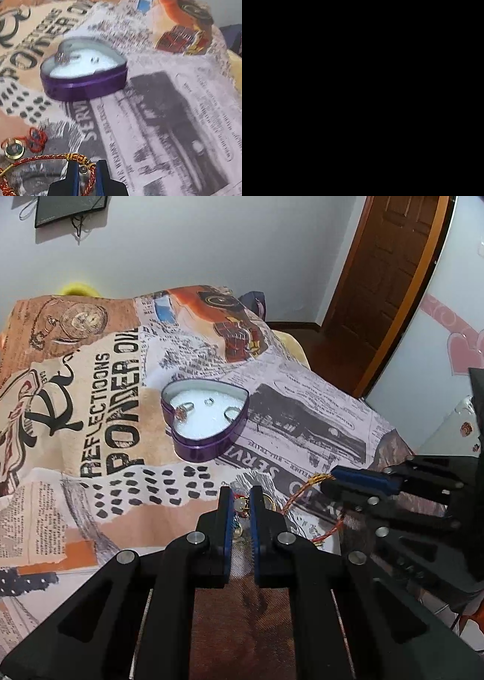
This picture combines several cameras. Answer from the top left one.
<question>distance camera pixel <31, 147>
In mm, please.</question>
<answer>158 mm.</answer>
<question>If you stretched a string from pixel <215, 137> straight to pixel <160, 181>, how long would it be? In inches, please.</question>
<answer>3.6 in.</answer>
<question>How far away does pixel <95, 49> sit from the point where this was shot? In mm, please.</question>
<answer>257 mm.</answer>
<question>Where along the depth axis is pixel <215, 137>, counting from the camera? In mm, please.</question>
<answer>193 mm.</answer>
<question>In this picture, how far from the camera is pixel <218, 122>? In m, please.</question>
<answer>0.211 m.</answer>
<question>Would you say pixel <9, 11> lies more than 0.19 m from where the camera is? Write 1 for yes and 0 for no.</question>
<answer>1</answer>
